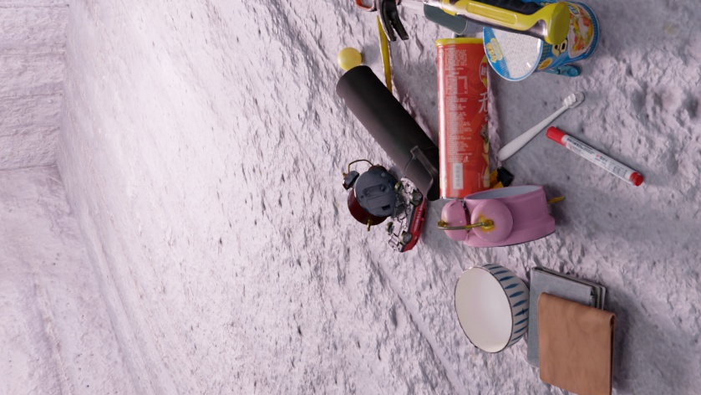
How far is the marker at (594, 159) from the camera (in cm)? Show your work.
Opposite edges: (546, 129), (642, 182)
Physical size across the view ≈ 12.9 cm
Size in pixels = √((642 - 546)² + (182 - 129)²) = 110 px
Focal length ≈ 770 px
Distance from the camera = focal length · physical size / size in pixels = 770 · 12.9 / 110 = 90.3 cm
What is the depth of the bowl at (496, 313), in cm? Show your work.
Opposite edges: (491, 263), (491, 353)
Physical size across the view ≈ 12.0 cm
Size in pixels = 353 - 263 = 90 px
Distance from the camera = focal length · physical size / size in pixels = 770 · 12.0 / 90 = 102.7 cm
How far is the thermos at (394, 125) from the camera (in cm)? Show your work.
Opposite edges: (340, 77), (439, 198)
Physical size across the view ≈ 23.5 cm
Size in pixels = √((439 - 340)² + (198 - 77)²) = 156 px
Distance from the camera = focal length · physical size / size in pixels = 770 · 23.5 / 156 = 116.0 cm
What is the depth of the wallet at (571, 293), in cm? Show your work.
Opposite edges: (537, 266), (537, 367)
Physical size across the view ≈ 12.6 cm
Size in pixels = 367 - 266 = 101 px
Distance from the camera = focal length · physical size / size in pixels = 770 · 12.6 / 101 = 96.1 cm
